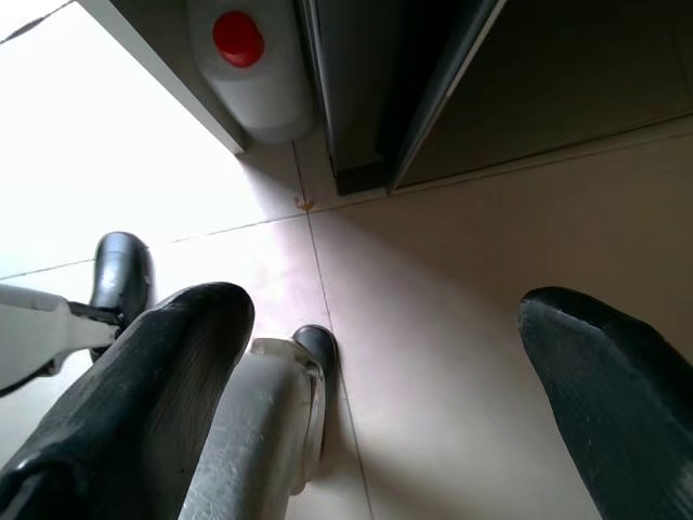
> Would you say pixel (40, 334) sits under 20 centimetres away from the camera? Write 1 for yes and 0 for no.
0
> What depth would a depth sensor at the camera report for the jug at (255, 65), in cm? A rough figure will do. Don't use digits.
forty-two centimetres
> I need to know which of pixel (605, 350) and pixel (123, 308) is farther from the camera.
pixel (123, 308)
